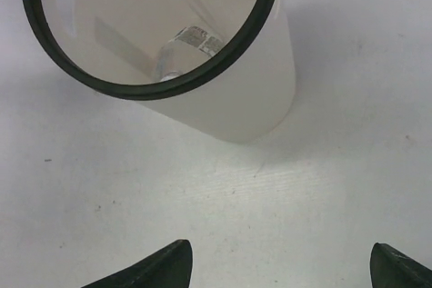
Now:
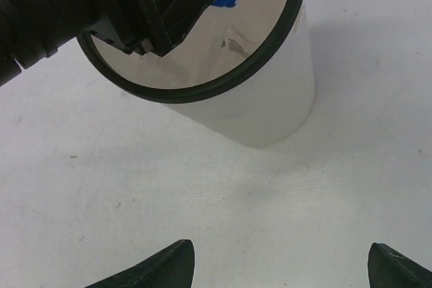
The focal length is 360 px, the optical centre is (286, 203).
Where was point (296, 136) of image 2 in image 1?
[280, 128]
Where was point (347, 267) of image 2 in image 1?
[339, 260]
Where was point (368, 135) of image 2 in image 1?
[354, 123]
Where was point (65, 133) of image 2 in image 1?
[37, 135]
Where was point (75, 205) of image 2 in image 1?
[52, 211]
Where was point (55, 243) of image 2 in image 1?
[35, 251]
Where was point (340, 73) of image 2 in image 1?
[322, 59]
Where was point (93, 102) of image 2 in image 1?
[64, 101]
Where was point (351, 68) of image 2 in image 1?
[333, 54]
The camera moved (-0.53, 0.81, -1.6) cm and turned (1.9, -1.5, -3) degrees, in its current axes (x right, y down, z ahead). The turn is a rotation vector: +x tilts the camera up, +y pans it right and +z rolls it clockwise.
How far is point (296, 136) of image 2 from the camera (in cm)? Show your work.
In image 1: (280, 128)
Lens distortion: small
Without the rotation = (280, 128) rotated by (-1.9, 1.5, 3) degrees = (293, 140)
Parallax in y = 140 − 136 = 4 px, too small to triangulate
Depth by eye ≈ 50.3 cm
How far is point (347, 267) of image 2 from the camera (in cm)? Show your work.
In image 1: (339, 260)
Lens distortion: small
Without the rotation = (339, 260) rotated by (-1.9, 1.5, 3) degrees = (346, 276)
Parallax in y = 276 − 267 = 9 px, too small to triangulate
Depth by eye ≈ 47.6 cm
